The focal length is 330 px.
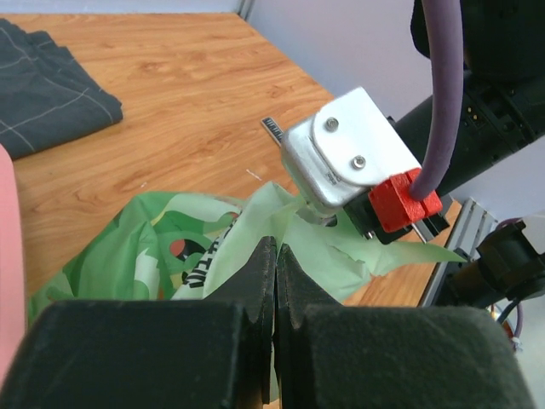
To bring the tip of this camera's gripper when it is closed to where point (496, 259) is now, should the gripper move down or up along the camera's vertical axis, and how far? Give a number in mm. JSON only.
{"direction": "down", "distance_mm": 50}

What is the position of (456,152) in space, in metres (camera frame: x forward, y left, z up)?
(0.184, -0.099, 0.030)

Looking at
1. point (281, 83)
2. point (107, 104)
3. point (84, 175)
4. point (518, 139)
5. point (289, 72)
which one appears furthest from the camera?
point (289, 72)

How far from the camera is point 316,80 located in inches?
32.57

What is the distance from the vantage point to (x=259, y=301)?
8.1 cm

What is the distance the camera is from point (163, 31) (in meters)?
0.628

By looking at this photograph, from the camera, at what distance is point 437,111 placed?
90 mm

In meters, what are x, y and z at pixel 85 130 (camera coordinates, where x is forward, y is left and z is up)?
(0.394, 0.230, 0.092)

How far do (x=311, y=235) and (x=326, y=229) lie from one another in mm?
11

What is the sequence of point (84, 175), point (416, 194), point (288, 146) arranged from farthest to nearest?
point (84, 175) → point (288, 146) → point (416, 194)

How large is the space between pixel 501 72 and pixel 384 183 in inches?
3.20

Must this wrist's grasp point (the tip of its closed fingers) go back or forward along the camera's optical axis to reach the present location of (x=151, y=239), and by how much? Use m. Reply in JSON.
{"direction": "forward", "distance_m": 0.113}

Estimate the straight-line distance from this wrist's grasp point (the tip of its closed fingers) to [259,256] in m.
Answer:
0.030

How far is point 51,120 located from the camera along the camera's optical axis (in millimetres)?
368

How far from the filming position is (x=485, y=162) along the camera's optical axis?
0.604ft

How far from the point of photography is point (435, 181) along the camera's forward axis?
10.6cm

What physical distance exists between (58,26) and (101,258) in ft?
1.495

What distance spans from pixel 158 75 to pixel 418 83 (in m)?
0.518

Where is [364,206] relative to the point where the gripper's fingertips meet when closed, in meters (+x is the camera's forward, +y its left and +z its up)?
(-0.008, -0.037, 0.019)

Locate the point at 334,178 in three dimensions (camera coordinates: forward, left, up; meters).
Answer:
(0.137, -0.023, 0.012)

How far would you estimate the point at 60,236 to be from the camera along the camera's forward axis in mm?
317

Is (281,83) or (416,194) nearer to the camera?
(416,194)

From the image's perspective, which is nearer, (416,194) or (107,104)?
(416,194)

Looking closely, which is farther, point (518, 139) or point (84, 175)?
point (84, 175)

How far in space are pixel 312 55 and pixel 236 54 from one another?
8.44 inches

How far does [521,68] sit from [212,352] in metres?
0.170

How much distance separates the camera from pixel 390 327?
33 mm
